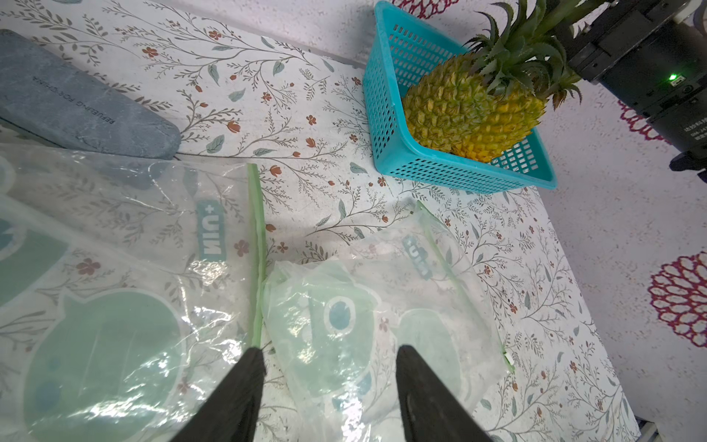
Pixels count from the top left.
* **end effector tip to the flatter zip-top bag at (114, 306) distance:** 222 mm.
* **sideways and up-down end effector shift to the pebbly grey case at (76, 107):** 233 mm to the left, 72 mm up.
* **axial distance tip to the pebbly grey case:** 178 mm.
